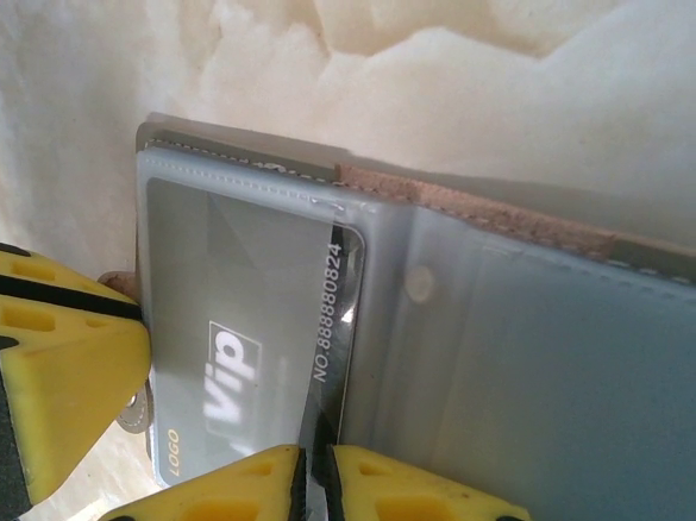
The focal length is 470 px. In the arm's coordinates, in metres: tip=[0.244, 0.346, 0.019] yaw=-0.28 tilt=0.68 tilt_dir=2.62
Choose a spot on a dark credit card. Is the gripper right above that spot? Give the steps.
Dark credit card: pixel (246, 314)
Spot straight below the gripper: (318, 467)
Offset right in the picture ~ -0.017 m
Offset up in the picture ~ 0.030 m
Picture right, in the arm's axes = (cos(yaw), sin(yaw)) = (cos(-0.28), sin(-0.28)) = (0.961, -0.276)
Picture up, in the arm's axes = (-sin(yaw), cos(yaw)) = (0.276, 0.961)
Move = offset right * picture right + offset up * picture up = -0.017 * (0.961, -0.276) + 0.030 * (0.276, 0.961) = (-0.008, 0.034) m
New position = tip + move = (0.244, 0.346) + (-0.008, 0.034) = (0.236, 0.380) m
Distance to move = sqrt((-0.008)**2 + 0.034**2) = 0.035 m
Lined up (within 0.02 m)? 0.035 >= 0.02, so no
